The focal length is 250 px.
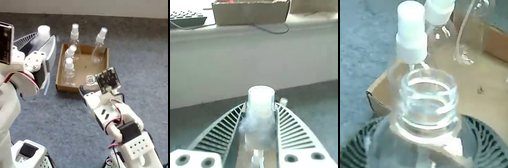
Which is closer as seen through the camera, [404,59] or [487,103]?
[404,59]

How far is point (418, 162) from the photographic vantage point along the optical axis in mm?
96

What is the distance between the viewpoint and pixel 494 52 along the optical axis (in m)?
0.312

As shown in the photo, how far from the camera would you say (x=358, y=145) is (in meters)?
0.098

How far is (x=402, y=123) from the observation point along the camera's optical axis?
0.099 m

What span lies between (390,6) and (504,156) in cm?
32.5

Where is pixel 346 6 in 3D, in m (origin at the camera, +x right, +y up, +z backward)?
(-0.113, 0.115, -0.373)

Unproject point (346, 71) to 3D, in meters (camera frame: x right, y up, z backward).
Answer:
(-0.092, 0.015, -0.306)

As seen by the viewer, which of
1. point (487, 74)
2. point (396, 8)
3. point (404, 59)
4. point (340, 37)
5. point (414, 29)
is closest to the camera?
point (414, 29)

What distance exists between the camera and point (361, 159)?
3.72 inches

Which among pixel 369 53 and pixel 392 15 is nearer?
pixel 369 53

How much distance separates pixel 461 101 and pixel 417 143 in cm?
18.9

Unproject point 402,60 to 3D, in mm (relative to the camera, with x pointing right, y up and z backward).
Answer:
(-15, 17, -183)

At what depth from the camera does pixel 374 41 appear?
33.3 centimetres

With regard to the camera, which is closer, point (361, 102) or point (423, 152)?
point (423, 152)

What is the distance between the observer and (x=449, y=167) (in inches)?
3.78

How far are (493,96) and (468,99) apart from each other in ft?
0.096

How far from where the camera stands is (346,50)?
32.4 cm

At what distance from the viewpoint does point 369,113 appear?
0.276 m

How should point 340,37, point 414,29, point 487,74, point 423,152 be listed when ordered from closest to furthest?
1. point 423,152
2. point 414,29
3. point 487,74
4. point 340,37

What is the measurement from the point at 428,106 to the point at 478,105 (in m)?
0.194

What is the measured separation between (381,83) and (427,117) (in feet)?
0.526
